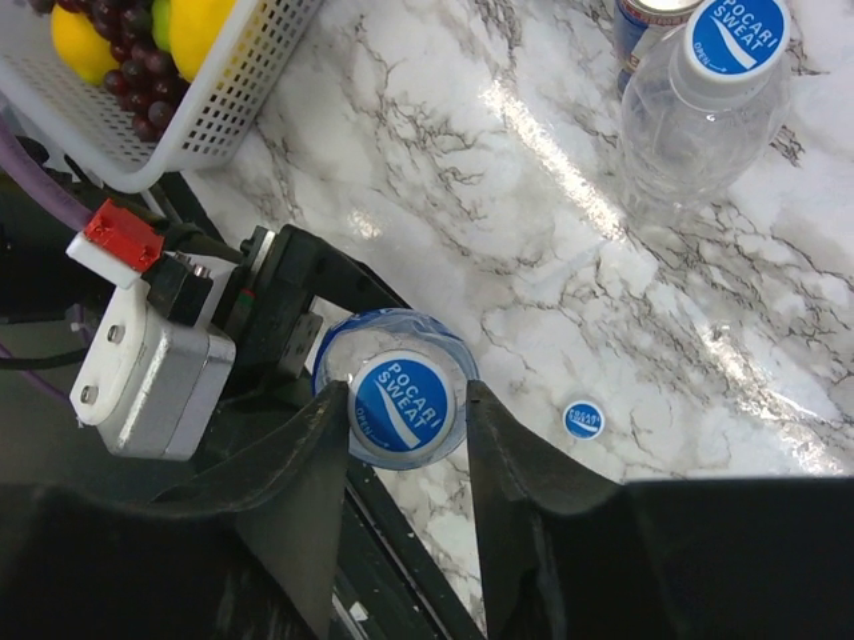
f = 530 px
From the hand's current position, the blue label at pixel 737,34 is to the right.
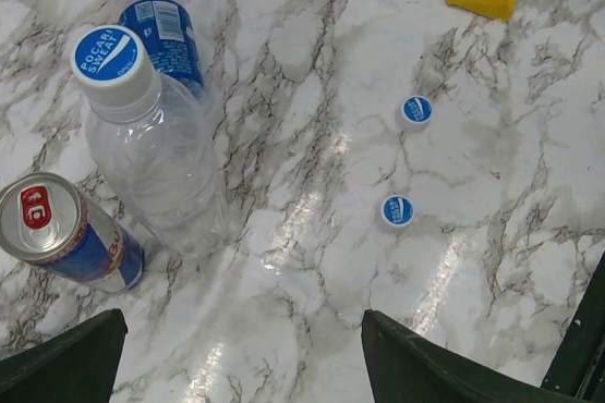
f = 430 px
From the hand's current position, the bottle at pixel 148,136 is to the left.
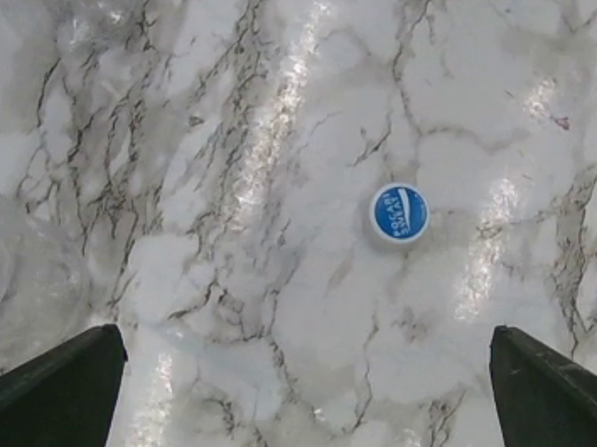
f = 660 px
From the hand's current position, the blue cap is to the right.
